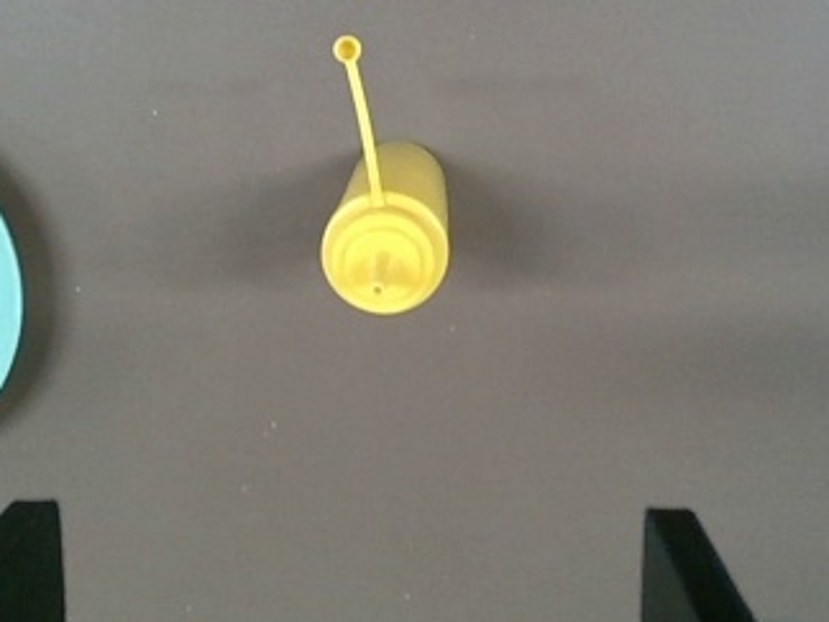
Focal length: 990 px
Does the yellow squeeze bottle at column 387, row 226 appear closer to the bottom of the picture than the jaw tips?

No.

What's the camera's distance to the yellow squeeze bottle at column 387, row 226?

I'd say 35.7 cm.

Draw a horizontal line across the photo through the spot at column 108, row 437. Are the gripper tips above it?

No.

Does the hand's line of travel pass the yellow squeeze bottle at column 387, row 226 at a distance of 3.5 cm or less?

yes

